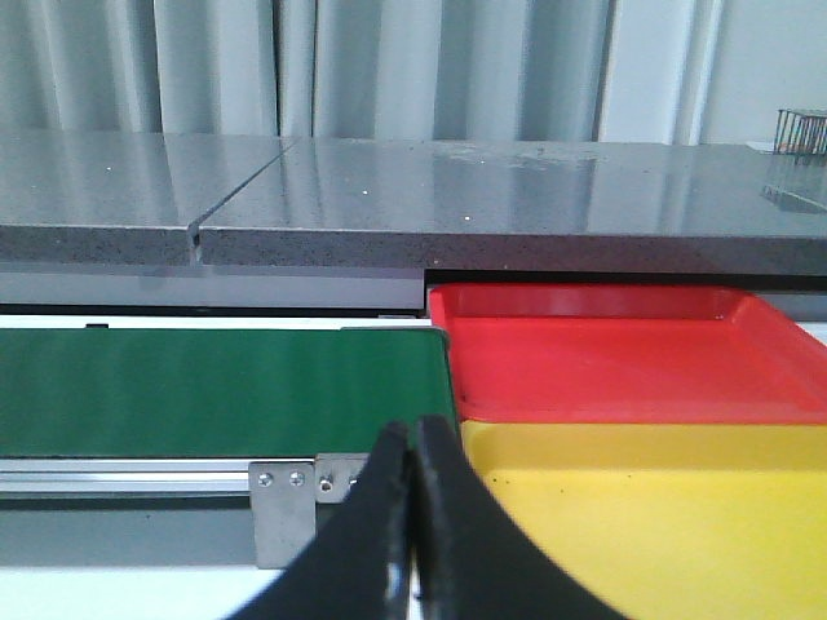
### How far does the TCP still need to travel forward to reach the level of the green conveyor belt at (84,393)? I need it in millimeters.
The green conveyor belt at (84,393): 234 mm.

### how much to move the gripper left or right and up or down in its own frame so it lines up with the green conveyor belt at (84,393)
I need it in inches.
Go 8 in to the left and 5 in down.

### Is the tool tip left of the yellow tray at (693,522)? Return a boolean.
True

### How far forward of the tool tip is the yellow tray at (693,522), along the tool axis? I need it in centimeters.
21 cm from the fingertips.

